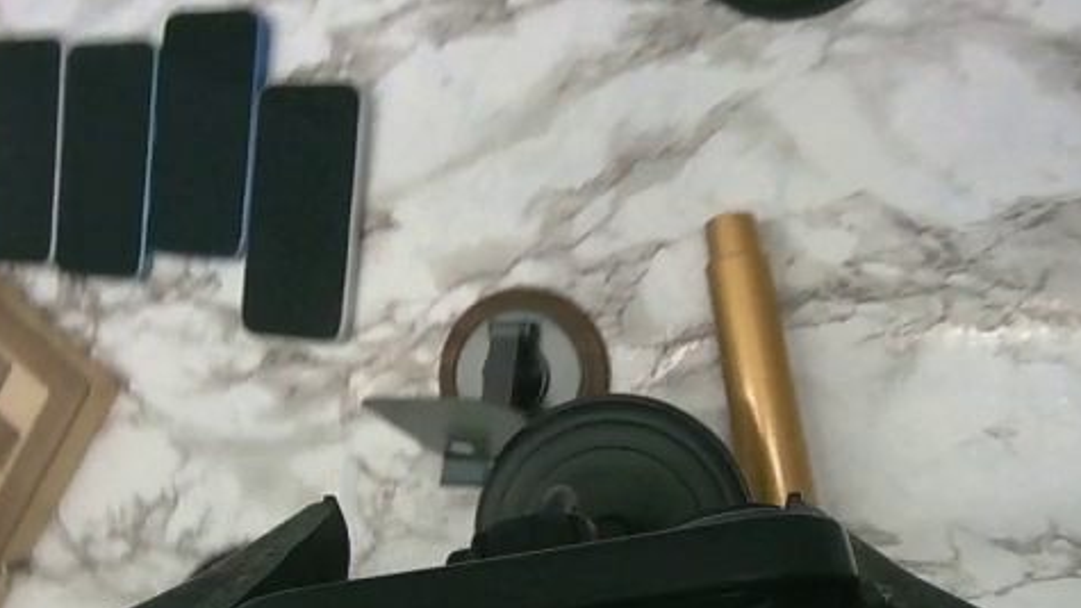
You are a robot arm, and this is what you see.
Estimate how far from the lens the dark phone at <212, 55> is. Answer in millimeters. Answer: About 520 mm from the camera.
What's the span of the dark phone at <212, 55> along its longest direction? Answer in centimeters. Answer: close to 14.2 cm
